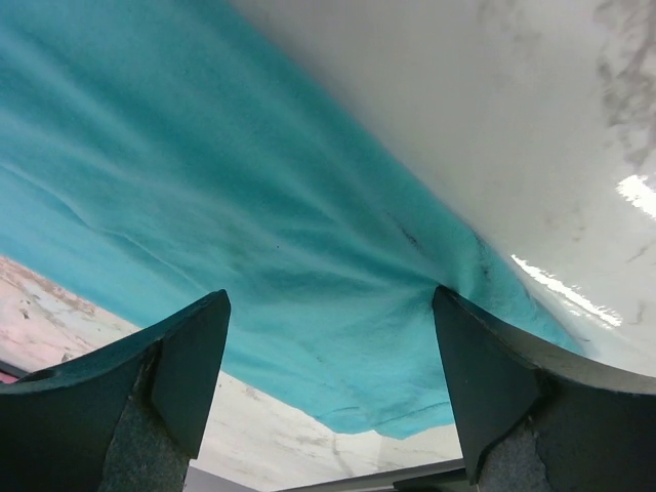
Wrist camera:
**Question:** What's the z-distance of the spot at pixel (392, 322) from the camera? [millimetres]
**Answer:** Approximately 166 mm.

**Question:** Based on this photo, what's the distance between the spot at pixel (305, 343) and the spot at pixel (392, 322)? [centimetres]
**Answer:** Approximately 5.0 cm.

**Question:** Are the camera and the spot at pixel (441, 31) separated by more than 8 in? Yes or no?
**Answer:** No.

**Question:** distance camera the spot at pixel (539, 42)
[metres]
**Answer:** Approximately 0.082 m.

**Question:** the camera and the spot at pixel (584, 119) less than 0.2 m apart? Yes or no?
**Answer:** Yes.

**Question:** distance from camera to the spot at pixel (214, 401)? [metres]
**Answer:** Approximately 0.316 m.

